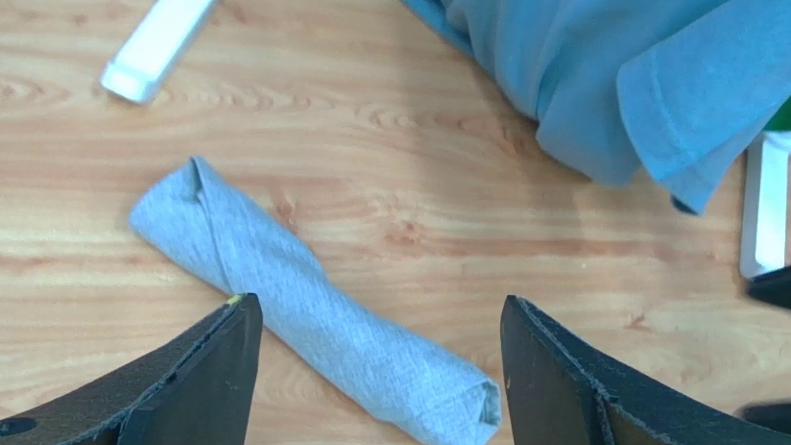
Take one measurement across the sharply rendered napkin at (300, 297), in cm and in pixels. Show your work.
Real size: about 25.5 cm
Opposite edges: (154, 186), (488, 440)
Size in pixels = sqrt((488 - 154)^2 + (440 - 186)^2) = 420 px
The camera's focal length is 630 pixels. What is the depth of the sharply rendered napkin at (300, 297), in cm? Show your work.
Depth = focal length * real size / size in pixels = 630 * 25.5 / 420 = 38.2 cm
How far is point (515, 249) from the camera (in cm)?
48.1
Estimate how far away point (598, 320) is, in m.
0.477
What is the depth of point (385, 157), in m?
0.481
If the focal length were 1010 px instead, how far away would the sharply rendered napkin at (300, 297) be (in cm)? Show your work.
Depth = focal length * real size / size in pixels = 1010 * 25.5 / 420 = 61.3 cm
